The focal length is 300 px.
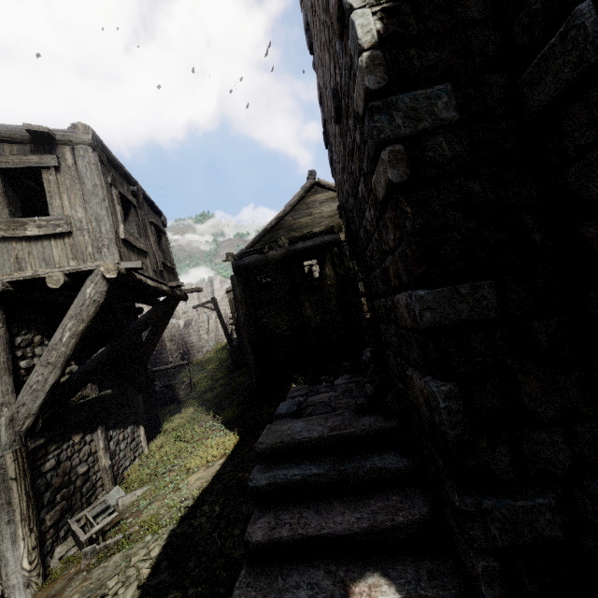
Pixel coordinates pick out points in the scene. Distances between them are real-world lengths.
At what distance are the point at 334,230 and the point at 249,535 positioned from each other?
1038cm

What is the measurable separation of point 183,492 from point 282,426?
3.26 meters

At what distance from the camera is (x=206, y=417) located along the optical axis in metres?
11.7

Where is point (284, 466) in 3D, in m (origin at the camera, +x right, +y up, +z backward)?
(-0.21, -2.46, -4.38)

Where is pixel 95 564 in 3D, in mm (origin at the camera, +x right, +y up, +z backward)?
(-3465, -4532, -5098)

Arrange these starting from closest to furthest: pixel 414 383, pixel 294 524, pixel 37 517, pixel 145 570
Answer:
pixel 414 383 → pixel 294 524 → pixel 145 570 → pixel 37 517

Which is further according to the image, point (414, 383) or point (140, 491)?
point (140, 491)

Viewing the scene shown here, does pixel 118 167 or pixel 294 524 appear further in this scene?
pixel 118 167

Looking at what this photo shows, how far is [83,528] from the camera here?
6.06m

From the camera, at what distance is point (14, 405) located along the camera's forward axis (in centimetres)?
523

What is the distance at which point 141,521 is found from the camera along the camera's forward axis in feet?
19.2

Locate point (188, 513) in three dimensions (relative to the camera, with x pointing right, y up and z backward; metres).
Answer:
(-2.11, -4.10, -5.71)

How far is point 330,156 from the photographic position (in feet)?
25.1

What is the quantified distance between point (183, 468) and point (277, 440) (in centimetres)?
433

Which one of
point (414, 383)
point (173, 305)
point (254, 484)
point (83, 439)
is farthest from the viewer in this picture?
point (173, 305)

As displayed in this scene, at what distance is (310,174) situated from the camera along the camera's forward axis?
14031 millimetres

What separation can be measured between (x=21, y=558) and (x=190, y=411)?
813 cm

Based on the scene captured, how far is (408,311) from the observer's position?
275 cm

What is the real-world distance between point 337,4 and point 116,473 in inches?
413

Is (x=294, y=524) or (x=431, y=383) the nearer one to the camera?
(x=431, y=383)

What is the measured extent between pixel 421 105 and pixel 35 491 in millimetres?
8216

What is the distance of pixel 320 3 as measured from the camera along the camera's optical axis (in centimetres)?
437

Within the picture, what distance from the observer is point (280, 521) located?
147 inches
